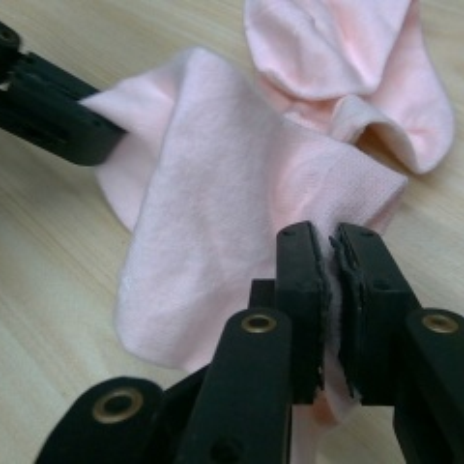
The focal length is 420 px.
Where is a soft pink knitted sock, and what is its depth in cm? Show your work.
Position in the image: (343, 64)
Edges: (263, 87), (439, 87)
Apparent span = 439 − 263 = 176 px
Actual span ≈ 7.3 cm
Depth = focal length × actual span ÷ apparent span = 420 × 7.3 ÷ 176 = 17.4 cm
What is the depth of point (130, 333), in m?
0.098
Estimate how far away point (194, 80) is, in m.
0.107
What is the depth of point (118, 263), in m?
0.165
